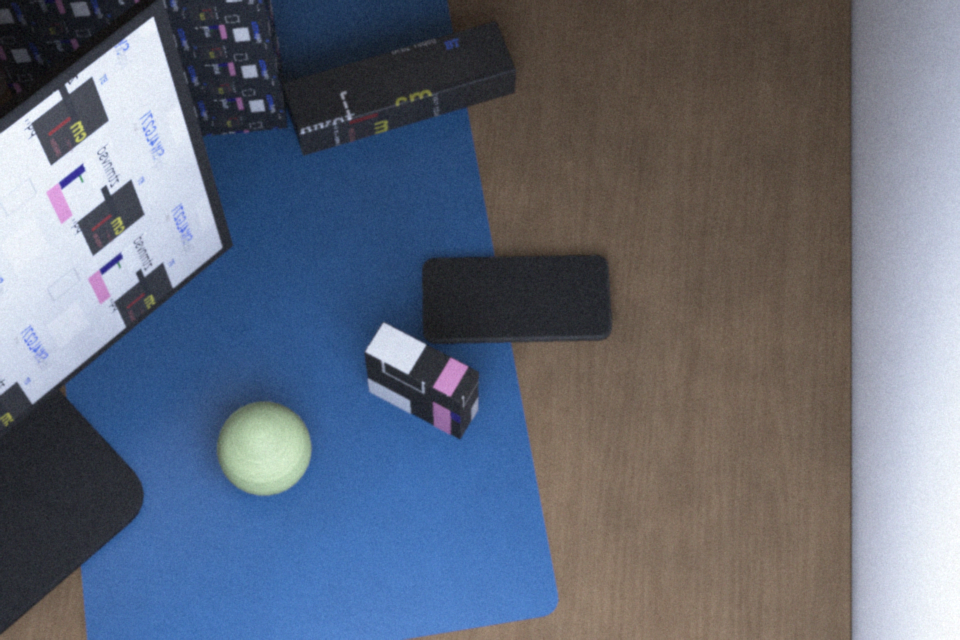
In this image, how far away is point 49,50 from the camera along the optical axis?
4.123 feet

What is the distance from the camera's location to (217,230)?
4.056 feet

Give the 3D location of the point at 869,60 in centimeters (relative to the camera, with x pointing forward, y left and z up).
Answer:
(136.6, -29.8, 19.9)

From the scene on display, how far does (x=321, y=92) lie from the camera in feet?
4.501

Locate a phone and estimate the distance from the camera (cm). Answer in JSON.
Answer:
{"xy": [516, 299], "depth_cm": 133.9}

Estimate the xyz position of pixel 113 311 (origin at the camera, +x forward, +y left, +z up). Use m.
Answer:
(1.206, 0.248, 0.006)

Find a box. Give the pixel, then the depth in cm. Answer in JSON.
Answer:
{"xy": [399, 87], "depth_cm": 137.4}

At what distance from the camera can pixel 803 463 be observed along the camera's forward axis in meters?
1.303

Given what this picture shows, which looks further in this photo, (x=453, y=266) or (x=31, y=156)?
(x=453, y=266)

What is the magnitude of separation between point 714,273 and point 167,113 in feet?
1.564

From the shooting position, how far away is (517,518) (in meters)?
1.284

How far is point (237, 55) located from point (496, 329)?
0.276 meters

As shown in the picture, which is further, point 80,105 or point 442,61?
point 442,61

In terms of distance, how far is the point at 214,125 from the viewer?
1.383m

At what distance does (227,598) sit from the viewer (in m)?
1.260

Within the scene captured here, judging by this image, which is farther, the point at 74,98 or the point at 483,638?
the point at 483,638

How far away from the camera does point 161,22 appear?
3.248 ft

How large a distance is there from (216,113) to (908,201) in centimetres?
52.5

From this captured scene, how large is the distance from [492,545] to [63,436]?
0.321m
